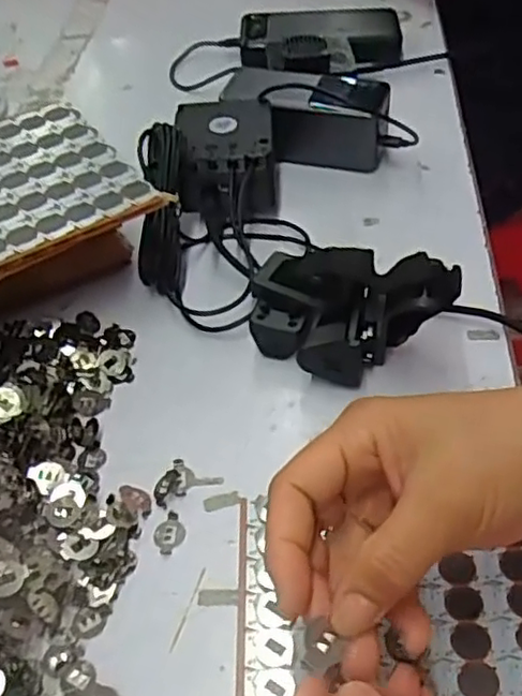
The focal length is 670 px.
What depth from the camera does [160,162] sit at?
1.565ft

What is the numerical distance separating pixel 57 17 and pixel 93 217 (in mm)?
524

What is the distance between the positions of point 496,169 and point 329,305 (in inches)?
28.53

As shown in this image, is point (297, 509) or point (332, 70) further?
point (332, 70)

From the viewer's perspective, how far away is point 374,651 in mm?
230

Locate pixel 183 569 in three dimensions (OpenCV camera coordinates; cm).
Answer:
(-3.9, 11.3, 33.2)

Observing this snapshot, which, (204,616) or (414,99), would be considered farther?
(414,99)

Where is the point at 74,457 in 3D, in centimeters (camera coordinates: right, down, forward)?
(-10.6, 6.4, 38.5)

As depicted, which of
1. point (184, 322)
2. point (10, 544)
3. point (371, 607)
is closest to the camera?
point (371, 607)

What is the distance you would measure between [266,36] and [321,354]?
42.2cm

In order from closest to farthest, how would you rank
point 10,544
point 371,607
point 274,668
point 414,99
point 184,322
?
point 371,607 < point 274,668 < point 10,544 < point 184,322 < point 414,99

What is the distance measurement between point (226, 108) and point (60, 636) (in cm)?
38.4

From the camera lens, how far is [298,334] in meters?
0.41

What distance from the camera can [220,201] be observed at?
0.50m

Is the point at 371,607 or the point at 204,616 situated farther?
the point at 204,616

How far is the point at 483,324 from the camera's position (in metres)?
0.42

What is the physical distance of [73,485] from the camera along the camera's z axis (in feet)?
1.19

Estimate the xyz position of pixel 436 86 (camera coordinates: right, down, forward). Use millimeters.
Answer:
(163, -238, 638)

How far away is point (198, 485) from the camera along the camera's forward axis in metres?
0.37

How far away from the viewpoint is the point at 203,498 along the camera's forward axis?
359 mm

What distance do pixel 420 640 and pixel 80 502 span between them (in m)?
0.20

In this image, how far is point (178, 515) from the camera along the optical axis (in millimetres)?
353

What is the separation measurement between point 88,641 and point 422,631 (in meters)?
0.17
